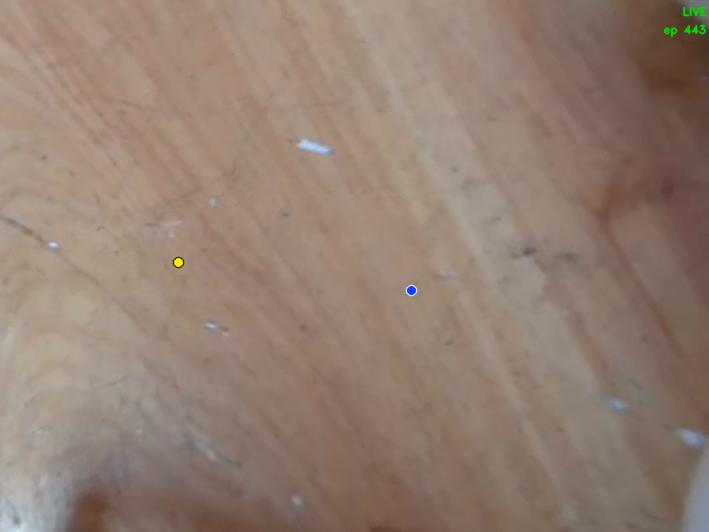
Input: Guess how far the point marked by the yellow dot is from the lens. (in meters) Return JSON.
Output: {"result_m": 0.113}
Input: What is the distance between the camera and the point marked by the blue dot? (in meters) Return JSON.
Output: {"result_m": 0.113}
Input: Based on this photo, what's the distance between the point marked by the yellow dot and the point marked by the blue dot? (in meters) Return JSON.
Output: {"result_m": 0.038}
